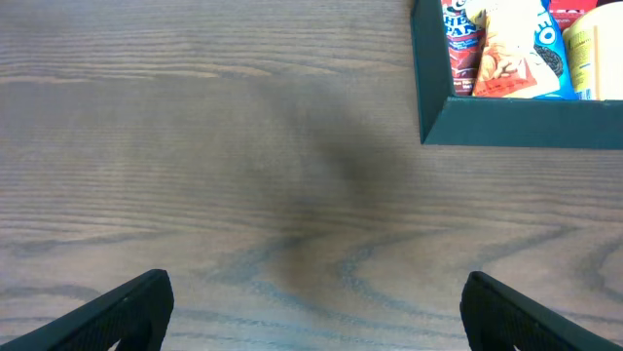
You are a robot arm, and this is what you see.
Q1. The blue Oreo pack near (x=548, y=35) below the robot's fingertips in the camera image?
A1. No

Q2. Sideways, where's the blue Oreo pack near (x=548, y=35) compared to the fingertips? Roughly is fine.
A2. Right by 8 in

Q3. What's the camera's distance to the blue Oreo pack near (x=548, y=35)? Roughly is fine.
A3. 11 in

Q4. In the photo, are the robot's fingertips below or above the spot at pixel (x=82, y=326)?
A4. Above

